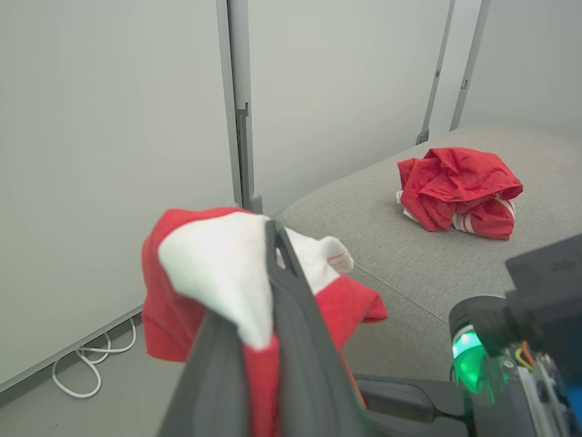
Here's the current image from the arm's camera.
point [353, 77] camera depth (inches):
37.7
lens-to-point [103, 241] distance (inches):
23.1
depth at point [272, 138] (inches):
32.4
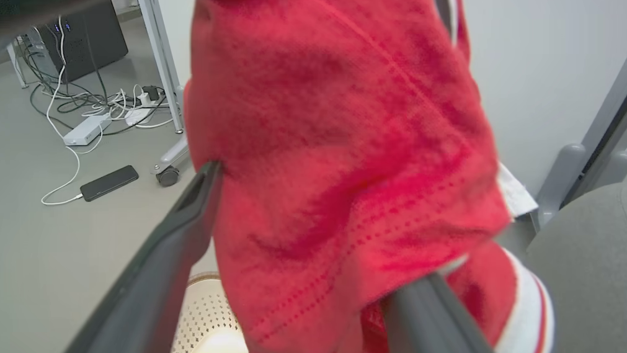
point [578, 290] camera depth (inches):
13.3
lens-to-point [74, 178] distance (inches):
35.0
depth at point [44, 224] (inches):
29.2
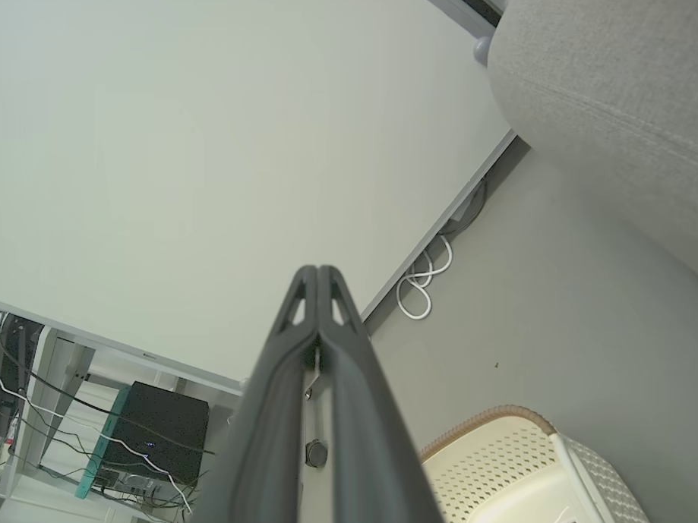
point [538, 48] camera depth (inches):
12.2
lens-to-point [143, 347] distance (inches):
34.7
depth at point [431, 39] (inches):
24.3
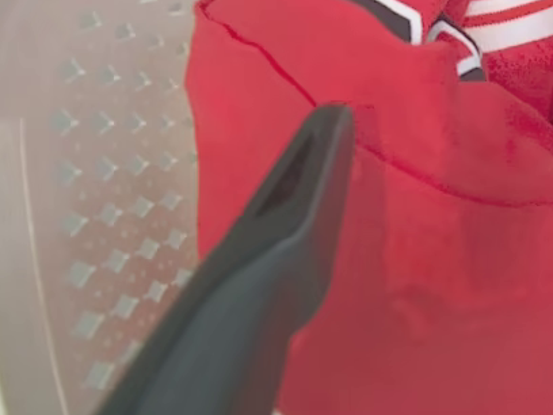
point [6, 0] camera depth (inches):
6.0
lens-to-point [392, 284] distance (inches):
5.5
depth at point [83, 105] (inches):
7.2
